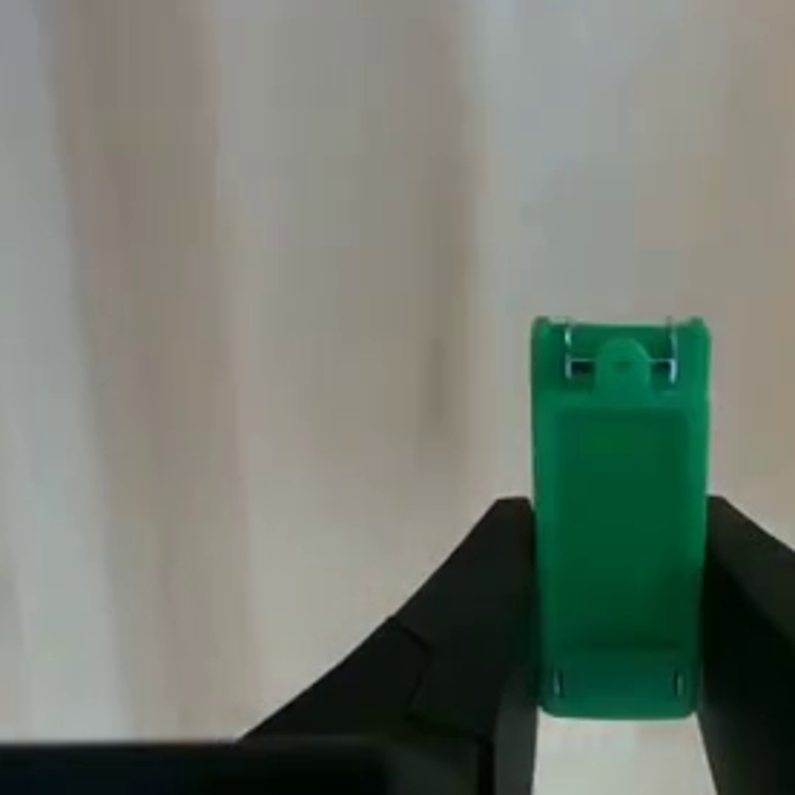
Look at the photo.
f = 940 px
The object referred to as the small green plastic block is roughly 4.0 cm long.
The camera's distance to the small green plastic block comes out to 9.1 cm.
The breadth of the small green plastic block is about 1.7 cm.
